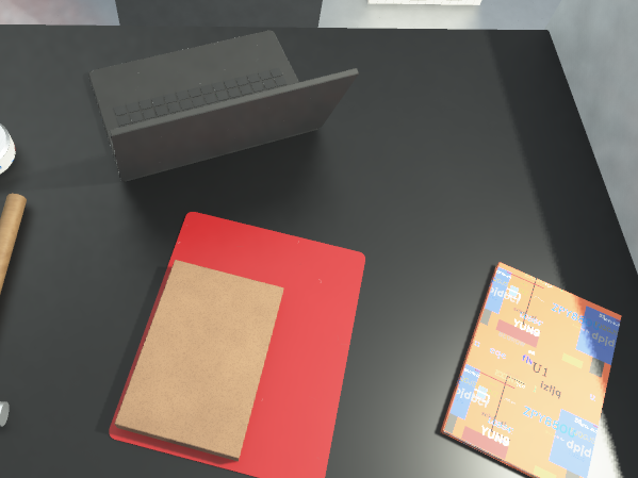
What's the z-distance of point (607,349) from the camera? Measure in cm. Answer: 83.6 centimeters.
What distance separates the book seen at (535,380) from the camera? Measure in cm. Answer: 80.3 centimeters.
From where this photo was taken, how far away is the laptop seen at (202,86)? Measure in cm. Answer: 94.9 centimeters.
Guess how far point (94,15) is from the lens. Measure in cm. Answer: 220.3 centimeters.
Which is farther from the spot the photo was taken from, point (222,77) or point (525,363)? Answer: Point (222,77).
